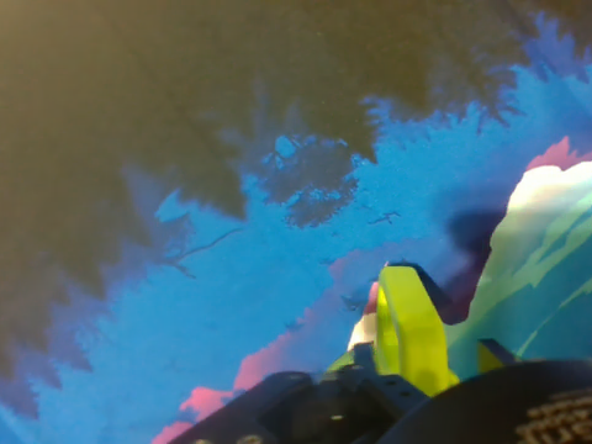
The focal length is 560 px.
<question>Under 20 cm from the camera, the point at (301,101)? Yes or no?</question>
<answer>No</answer>
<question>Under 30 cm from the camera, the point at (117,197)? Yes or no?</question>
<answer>No</answer>
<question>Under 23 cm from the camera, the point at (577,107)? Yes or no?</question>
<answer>No</answer>
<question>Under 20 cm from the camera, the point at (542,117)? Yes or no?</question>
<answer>No</answer>
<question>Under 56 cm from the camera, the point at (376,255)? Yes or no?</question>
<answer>Yes</answer>
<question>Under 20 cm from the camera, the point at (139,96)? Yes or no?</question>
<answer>No</answer>
